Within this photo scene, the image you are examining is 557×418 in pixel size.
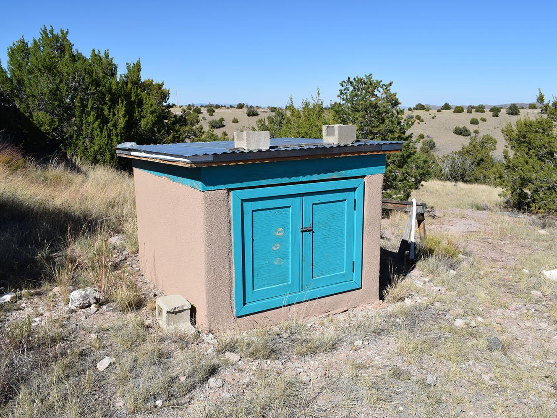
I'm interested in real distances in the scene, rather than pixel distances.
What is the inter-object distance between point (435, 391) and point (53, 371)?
138 inches

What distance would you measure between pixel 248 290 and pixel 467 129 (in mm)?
47886

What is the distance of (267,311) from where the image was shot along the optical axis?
203 inches

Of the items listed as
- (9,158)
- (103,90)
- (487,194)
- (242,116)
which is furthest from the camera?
(242,116)

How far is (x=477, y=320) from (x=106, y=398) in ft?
14.6

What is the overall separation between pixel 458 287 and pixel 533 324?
50.0 inches

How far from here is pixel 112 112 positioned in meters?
14.3

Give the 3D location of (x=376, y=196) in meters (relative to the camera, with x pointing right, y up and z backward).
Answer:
(1.29, 0.17, -5.77)

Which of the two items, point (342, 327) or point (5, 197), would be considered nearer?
point (342, 327)

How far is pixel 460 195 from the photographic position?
17.1 meters

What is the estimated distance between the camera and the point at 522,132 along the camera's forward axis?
1380 centimetres

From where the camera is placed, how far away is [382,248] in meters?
8.77

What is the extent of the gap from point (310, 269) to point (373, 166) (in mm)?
1556

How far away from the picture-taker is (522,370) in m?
4.47

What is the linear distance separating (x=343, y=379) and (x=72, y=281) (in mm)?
4085

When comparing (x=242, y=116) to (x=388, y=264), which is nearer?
(x=388, y=264)

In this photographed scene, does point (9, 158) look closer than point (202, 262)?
No

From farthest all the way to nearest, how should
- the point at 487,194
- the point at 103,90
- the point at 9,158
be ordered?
the point at 487,194, the point at 103,90, the point at 9,158

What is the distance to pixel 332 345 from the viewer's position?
4.85 meters

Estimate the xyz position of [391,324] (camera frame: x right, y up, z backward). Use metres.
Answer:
(1.39, -1.42, -5.44)

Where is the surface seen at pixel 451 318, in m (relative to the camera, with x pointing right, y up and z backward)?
(2.23, -1.41, -5.68)

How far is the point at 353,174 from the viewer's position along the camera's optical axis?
5519mm

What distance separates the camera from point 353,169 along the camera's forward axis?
5507 mm
